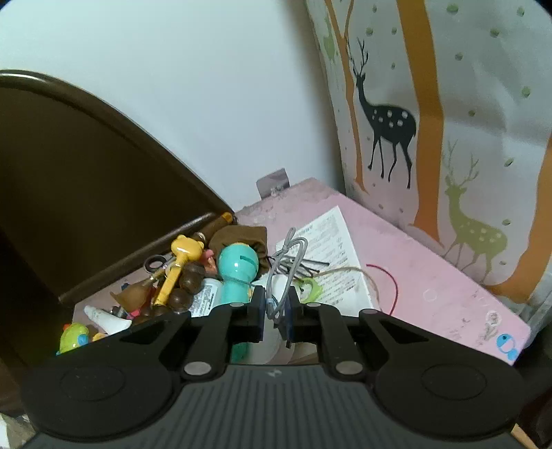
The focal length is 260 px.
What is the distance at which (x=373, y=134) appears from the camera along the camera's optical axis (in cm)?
25.0

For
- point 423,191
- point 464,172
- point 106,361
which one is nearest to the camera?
point 106,361

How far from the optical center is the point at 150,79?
0.270 meters

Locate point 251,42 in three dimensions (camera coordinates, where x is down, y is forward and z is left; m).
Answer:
(-0.270, 0.300, 0.032)

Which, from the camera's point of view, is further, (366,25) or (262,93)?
(262,93)

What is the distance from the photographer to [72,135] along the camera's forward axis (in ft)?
0.756

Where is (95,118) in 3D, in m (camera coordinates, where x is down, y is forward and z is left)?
(-0.135, 0.236, 0.216)

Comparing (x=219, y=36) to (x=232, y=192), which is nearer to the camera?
(x=219, y=36)

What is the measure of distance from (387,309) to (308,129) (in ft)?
1.039

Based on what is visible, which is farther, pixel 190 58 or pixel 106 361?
pixel 190 58

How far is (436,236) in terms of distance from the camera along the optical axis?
227 millimetres

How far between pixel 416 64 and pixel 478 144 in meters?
0.077

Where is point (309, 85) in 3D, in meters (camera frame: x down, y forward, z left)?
(-0.234, 0.371, -0.059)

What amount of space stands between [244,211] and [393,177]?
239 mm

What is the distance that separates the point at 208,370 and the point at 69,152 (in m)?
0.328

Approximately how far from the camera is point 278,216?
1.229 ft

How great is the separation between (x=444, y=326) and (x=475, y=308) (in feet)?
0.127

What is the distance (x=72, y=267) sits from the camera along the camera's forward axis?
1.003 ft

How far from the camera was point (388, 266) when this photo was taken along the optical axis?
0.803 ft

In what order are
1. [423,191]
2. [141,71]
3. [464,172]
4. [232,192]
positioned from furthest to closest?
[232,192] → [141,71] → [423,191] → [464,172]

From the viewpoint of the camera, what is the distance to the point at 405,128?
0.655 feet

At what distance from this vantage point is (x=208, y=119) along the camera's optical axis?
1.098 ft

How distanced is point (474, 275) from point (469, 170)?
0.109 metres
